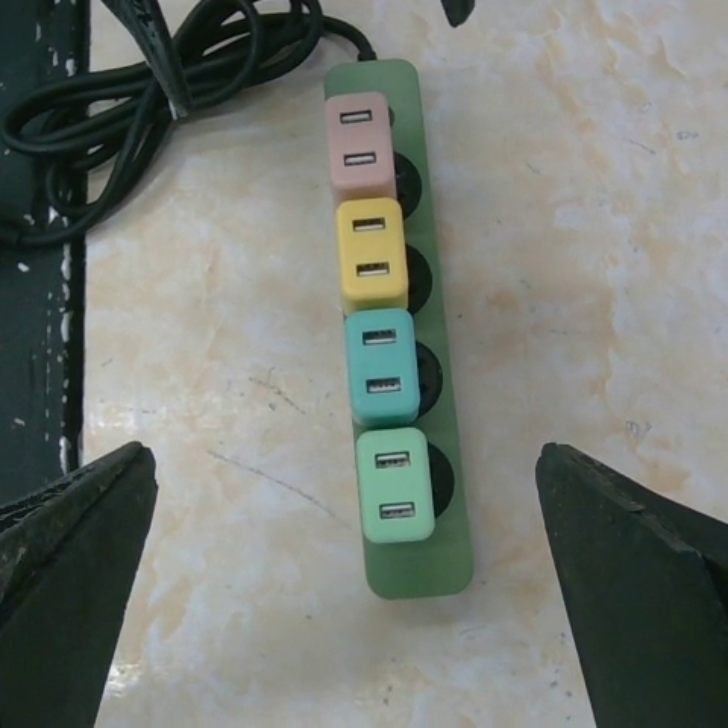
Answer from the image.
(1) From the gripper's fingertips, which is farther away: the power strip or the teal plug at (378, 329)?
Solution: power strip
(2) Is the gripper's fingertip position short of the yellow plug at (369, 219) after moving 300 millimeters forward?
Solution: no
